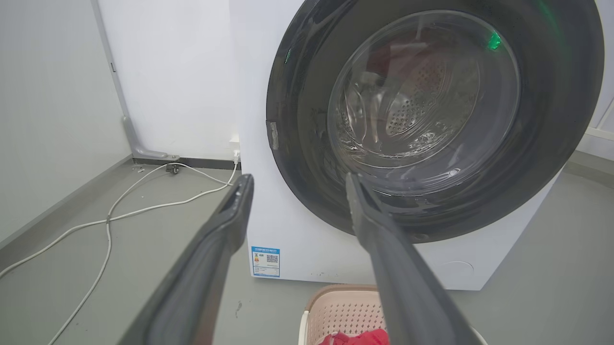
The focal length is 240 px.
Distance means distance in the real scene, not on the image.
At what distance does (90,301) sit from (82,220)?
38.8cm

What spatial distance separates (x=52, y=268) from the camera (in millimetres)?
653

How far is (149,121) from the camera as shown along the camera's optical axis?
3.504ft

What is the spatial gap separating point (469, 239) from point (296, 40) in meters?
0.55

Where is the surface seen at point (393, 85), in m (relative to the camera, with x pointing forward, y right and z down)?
(0.407, 0.154, -0.138)

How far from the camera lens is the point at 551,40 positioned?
0.30 meters

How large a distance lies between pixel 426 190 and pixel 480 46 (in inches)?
10.00

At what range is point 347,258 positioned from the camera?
1.861ft

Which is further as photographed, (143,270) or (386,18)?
(143,270)

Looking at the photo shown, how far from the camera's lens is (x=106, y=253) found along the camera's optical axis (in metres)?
0.72

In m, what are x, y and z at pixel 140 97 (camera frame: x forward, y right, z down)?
(1.005, -0.714, -0.291)

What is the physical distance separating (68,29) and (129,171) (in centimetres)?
62.8

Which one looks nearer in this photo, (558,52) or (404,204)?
(558,52)

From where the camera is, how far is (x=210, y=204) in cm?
93.9

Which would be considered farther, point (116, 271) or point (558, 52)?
point (116, 271)

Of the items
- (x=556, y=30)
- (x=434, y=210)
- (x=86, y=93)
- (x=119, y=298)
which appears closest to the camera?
(x=556, y=30)

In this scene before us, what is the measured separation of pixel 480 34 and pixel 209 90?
93.4 centimetres

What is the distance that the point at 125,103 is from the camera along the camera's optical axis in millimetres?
1023

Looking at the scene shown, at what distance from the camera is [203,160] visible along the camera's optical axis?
1165 millimetres

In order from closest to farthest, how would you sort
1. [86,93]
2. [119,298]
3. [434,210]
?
[434,210] < [119,298] < [86,93]

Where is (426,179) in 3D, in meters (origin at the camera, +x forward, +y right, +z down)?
(0.455, 0.237, 0.029)

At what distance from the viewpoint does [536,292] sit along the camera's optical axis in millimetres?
626

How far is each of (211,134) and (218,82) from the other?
0.25 m
